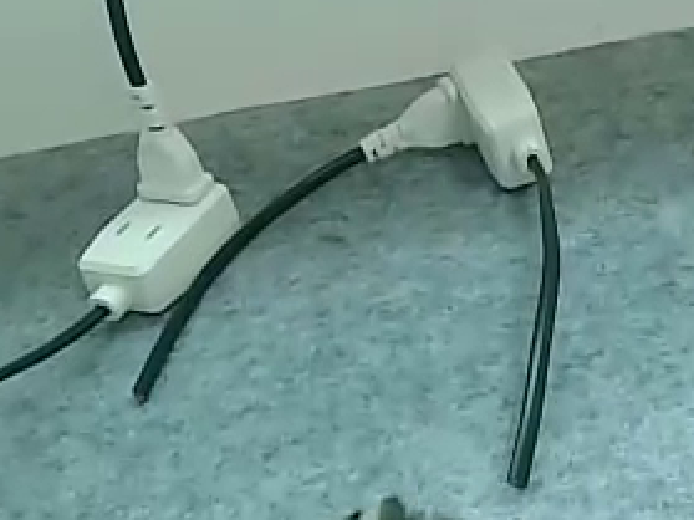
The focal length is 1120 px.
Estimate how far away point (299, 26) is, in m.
0.430
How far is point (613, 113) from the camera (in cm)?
40.3
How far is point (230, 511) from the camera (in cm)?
27.8
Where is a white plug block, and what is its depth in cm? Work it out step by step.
Position in the image: (148, 255)
Opposite edges: (102, 301), (218, 185)
Span in pixels = √((218 - 102)² + (301 - 185)²) = 164 px
Real span ≈ 5.2 cm
Depth = focal length · real span / span in pixels = 1120 · 5.2 / 164 = 35.5 cm
